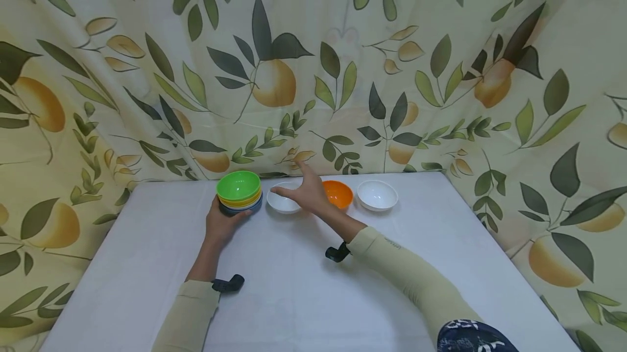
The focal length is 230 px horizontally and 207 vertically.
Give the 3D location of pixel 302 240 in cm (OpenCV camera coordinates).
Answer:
(-0.3, 18.1, 59.7)

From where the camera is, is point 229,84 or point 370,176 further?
point 370,176

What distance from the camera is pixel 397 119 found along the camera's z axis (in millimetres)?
640

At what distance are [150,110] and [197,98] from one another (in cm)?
14.9

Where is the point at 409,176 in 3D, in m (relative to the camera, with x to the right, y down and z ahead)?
(0.354, 0.001, 0.784)

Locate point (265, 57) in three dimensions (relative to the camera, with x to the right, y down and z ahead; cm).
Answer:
(-7.6, -26.3, 46.7)

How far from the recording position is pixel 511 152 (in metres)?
0.542

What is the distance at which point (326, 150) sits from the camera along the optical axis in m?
0.678

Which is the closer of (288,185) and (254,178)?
(254,178)

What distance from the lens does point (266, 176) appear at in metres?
0.724

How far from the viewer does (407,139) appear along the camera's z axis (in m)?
0.683

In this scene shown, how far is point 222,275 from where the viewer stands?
0.517 metres

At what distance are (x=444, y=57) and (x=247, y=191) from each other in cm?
57.2

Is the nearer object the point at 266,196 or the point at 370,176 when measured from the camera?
the point at 266,196

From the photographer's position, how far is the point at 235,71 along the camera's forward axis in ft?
1.542

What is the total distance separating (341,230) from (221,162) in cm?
39.5

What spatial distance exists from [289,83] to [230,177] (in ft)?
0.956

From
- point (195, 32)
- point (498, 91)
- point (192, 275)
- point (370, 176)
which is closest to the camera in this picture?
point (195, 32)

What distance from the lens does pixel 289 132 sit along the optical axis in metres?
0.613

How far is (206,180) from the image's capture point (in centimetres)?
75.1

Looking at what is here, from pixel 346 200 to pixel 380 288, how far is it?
0.251 m

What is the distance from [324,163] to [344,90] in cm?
25.2

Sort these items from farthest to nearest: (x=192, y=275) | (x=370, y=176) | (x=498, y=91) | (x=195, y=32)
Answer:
(x=370, y=176)
(x=498, y=91)
(x=192, y=275)
(x=195, y=32)
